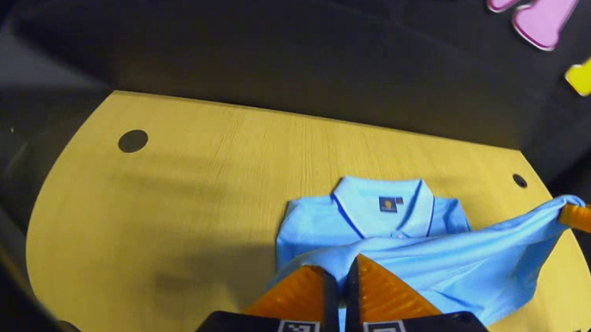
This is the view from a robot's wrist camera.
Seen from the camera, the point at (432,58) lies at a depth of 29.3 centimeters.
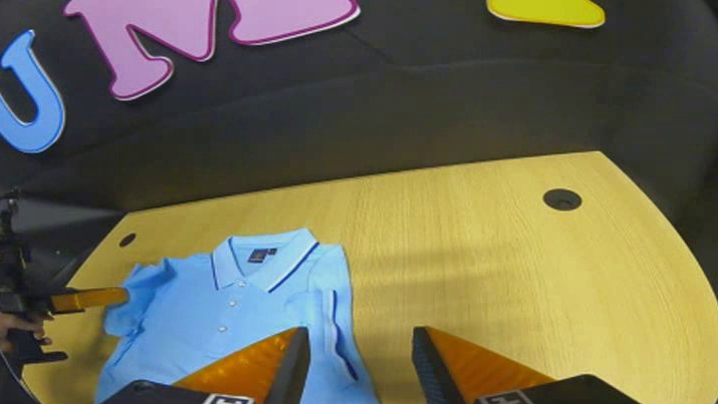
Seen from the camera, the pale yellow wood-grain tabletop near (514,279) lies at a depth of 29.9 centimeters.
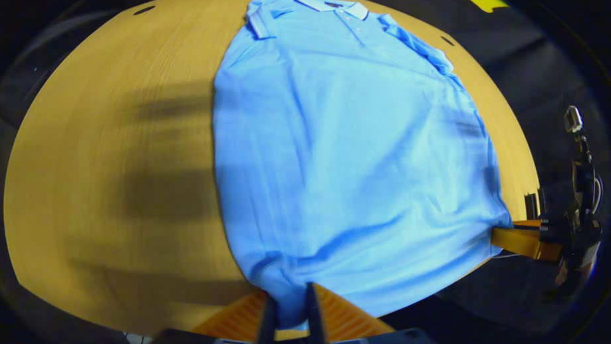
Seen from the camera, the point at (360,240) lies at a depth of 14.2 centimeters.
